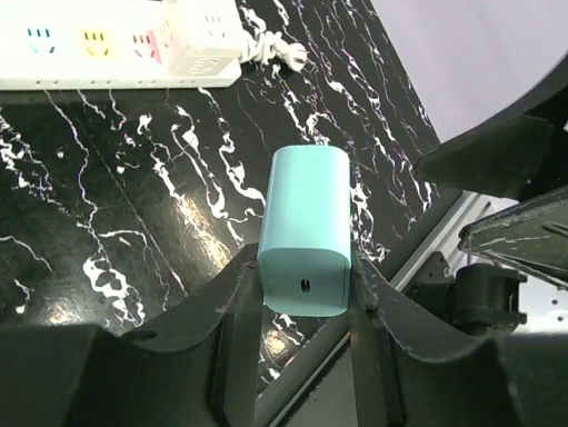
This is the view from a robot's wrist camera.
Query: Ranking the plug at pixel (x=306, y=222) and the white adapter at pixel (x=202, y=30) by distance from the camera, which comes out farther?
Result: The white adapter
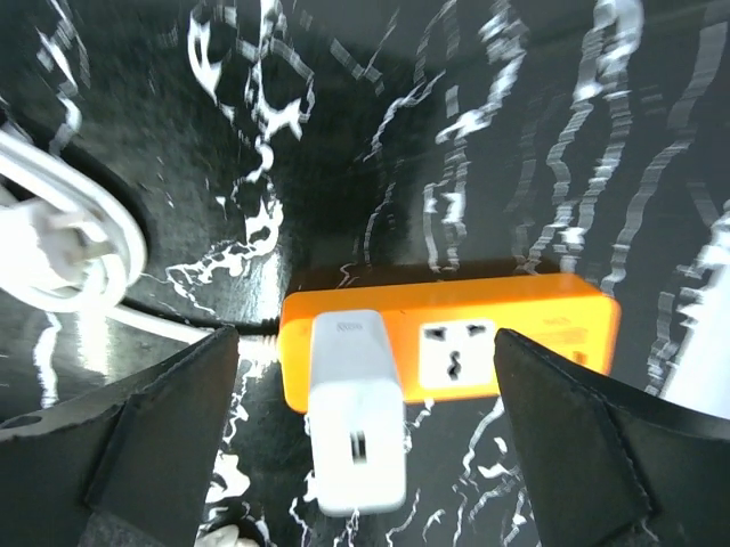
Query: Ranking the orange power strip at pixel (x=550, y=310) and the point at (x=616, y=490) by distance from the camera, which comes out farther?
Result: The orange power strip at pixel (x=550, y=310)
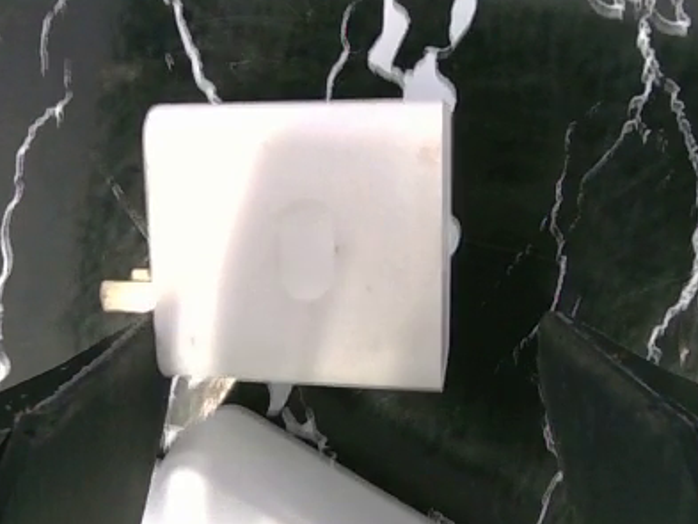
Query: Ranking the point at (x=130, y=11) and the plug at pixel (x=302, y=247) by distance from the camera, which comes out farther?
Result: The point at (x=130, y=11)
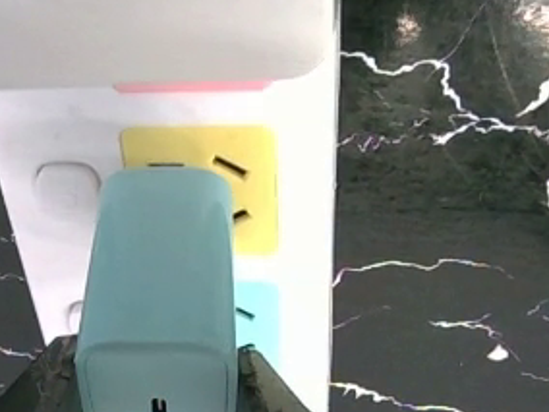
Query: Ranking the teal plug at pixel (x=161, y=298) and the white power strip at pixel (x=296, y=273) by distance from the camera, which comes out farther?
Result: The white power strip
